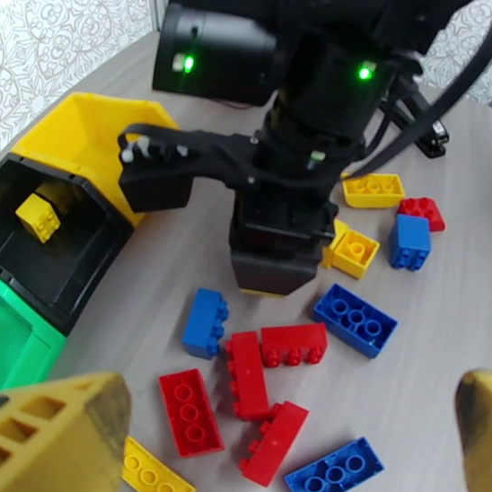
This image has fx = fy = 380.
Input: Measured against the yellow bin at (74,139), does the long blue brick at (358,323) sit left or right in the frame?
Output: right
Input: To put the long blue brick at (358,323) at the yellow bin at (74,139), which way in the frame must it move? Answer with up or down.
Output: up
